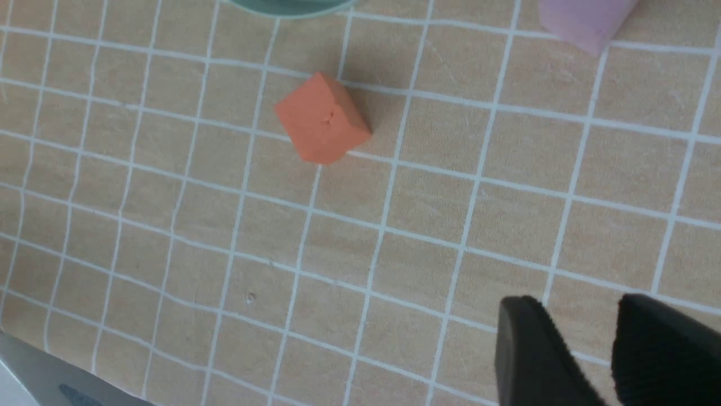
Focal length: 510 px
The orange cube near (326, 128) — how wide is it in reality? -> The orange cube near (326, 128): about 1.6 in.
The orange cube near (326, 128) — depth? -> Maybe 11.0 in.
